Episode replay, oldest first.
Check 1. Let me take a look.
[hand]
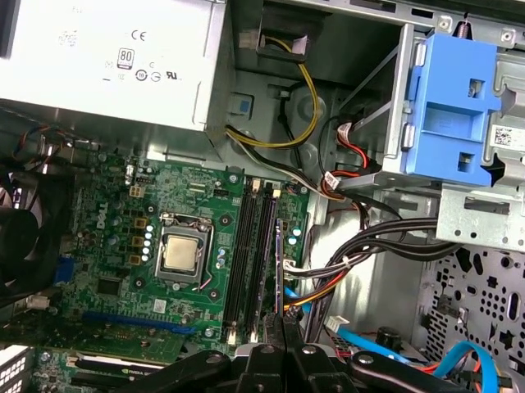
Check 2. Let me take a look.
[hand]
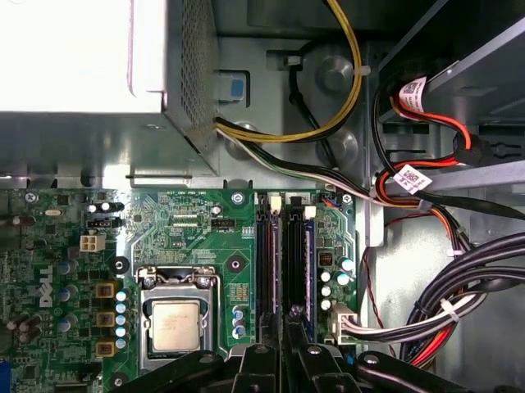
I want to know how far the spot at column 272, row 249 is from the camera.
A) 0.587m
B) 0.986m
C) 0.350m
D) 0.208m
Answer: D)
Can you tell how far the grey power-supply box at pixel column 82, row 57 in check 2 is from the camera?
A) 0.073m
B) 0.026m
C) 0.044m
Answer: A)
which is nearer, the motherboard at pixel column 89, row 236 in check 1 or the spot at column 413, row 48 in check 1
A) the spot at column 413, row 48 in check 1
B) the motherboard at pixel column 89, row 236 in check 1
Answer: A)
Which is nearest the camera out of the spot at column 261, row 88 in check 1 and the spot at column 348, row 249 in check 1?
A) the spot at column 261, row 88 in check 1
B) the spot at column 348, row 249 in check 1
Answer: B)
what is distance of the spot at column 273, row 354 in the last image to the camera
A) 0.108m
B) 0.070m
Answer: A)
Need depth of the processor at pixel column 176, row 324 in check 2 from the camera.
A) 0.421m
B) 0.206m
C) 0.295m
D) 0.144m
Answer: B)
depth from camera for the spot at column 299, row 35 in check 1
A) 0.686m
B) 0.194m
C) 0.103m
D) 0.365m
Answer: B)
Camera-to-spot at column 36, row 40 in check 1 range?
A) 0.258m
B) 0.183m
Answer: B)
